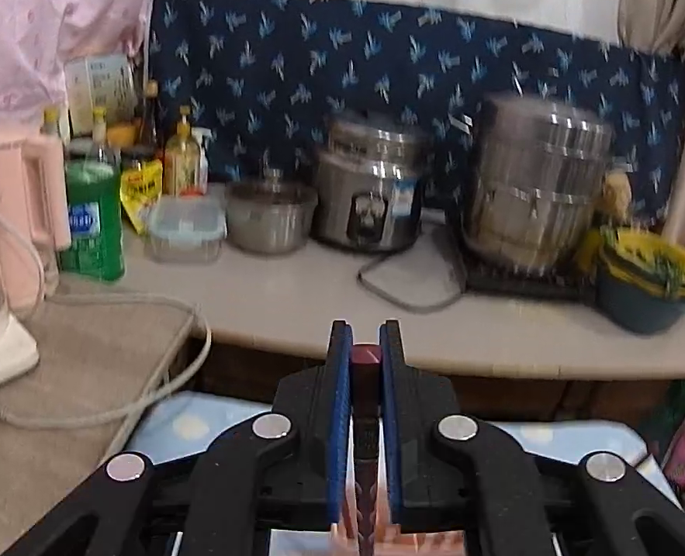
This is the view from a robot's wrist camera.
The Euclidean distance from the steel steamer pot seen at (x=541, y=187) to the green bottle seen at (x=91, y=217) measures 760 mm.
The Euclidean distance from the counter seen at (x=520, y=326) to the surface at (x=600, y=92) measures 697 mm.
The Euclidean distance from the surface at (x=416, y=184) to the rice cooker seen at (x=372, y=195) measures 98 mm.
The Euclidean distance from the surface at (x=171, y=165) to the surface at (x=467, y=469) measures 1046 mm.
The Euclidean distance from the surface at (x=364, y=25) to the surface at (x=1, y=251) measures 903 mm.
